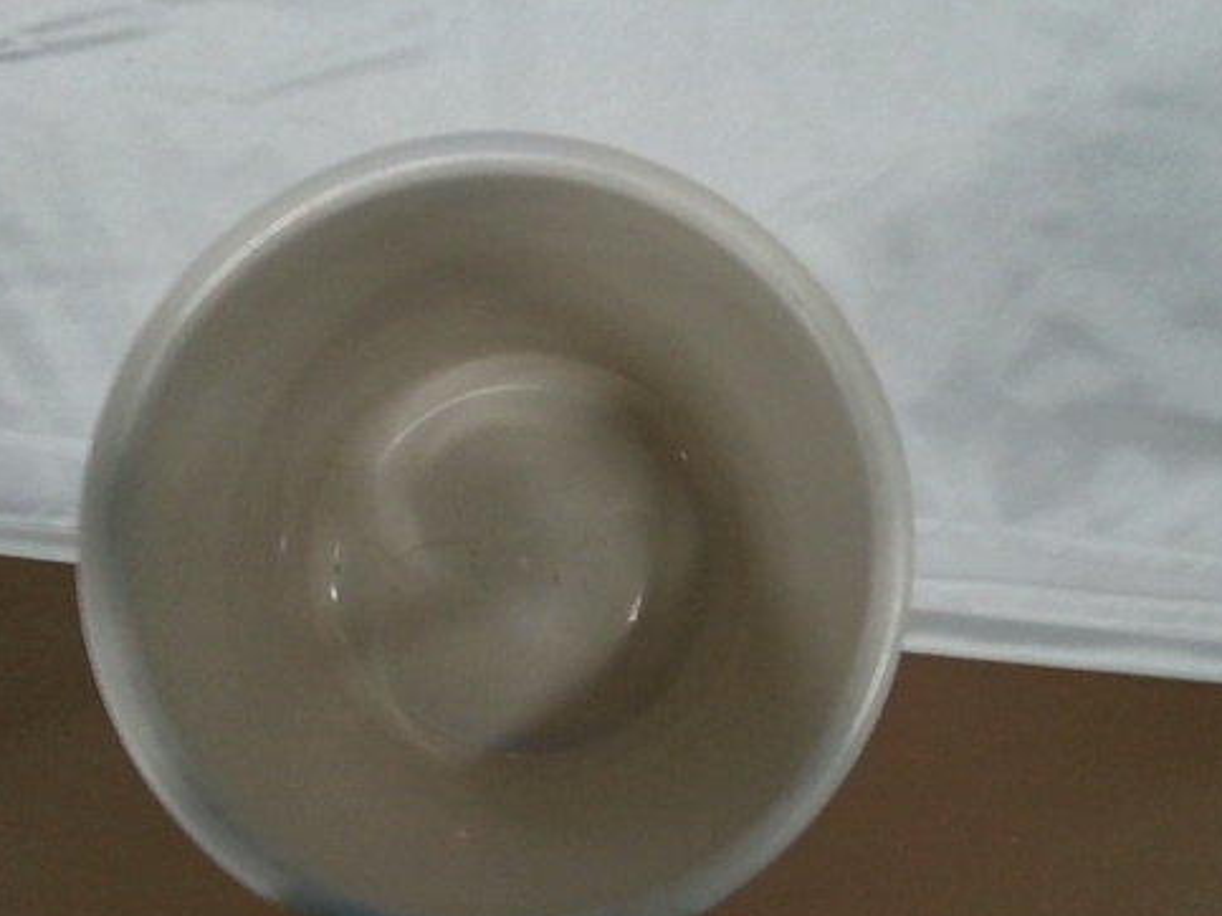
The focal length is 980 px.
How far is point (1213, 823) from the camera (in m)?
0.33
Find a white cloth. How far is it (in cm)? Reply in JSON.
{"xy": [1101, 168], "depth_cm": 26.7}
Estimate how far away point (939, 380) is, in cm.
28.8
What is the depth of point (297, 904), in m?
0.10
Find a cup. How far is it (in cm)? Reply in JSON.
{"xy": [494, 570], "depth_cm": 16.1}
